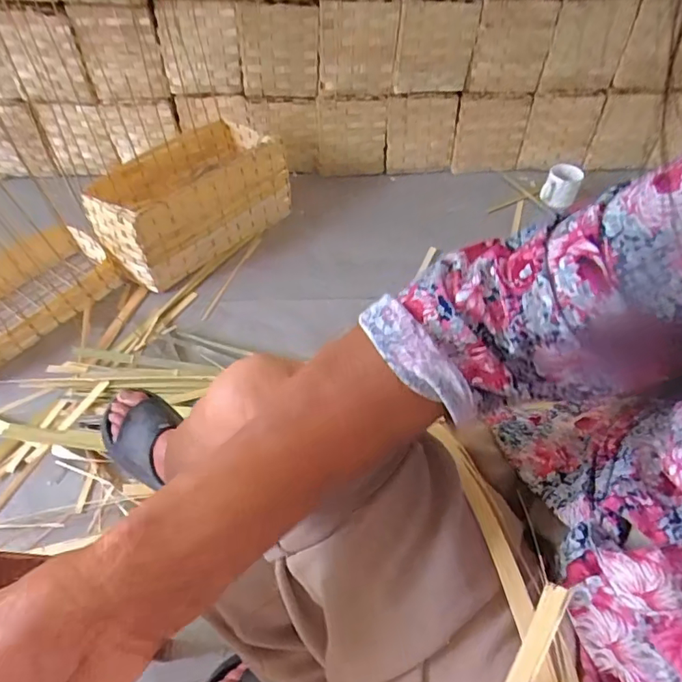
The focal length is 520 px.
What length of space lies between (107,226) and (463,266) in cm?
100.1

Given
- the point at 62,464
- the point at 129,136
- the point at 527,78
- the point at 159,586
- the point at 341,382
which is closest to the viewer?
the point at 159,586

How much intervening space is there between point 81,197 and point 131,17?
0.474m

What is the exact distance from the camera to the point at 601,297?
228mm

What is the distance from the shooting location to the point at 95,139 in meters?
1.383

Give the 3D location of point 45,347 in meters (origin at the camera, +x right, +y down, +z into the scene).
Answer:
(-0.611, 0.013, 1.069)

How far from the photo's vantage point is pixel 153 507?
229mm

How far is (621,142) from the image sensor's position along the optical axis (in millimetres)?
1393

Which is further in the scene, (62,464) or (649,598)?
(62,464)

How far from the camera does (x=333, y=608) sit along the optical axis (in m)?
0.272

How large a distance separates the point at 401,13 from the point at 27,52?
0.870 m

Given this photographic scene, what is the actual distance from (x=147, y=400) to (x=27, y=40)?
0.989 meters

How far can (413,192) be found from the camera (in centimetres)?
138.9

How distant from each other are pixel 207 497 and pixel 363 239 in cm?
114.4

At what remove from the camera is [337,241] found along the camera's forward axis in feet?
4.330

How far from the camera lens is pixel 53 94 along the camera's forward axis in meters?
1.268

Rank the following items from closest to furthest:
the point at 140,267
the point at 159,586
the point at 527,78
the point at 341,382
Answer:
the point at 159,586, the point at 341,382, the point at 140,267, the point at 527,78

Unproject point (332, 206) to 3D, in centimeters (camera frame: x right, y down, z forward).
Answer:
(-2.1, -35.3, 135.8)

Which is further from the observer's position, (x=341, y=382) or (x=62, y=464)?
(x=62, y=464)

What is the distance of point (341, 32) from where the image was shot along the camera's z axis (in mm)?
1150

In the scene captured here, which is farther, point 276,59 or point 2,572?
point 276,59

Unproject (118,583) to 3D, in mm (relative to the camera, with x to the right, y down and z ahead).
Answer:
(-91, 99, 212)

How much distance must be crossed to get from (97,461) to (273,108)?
0.931 m
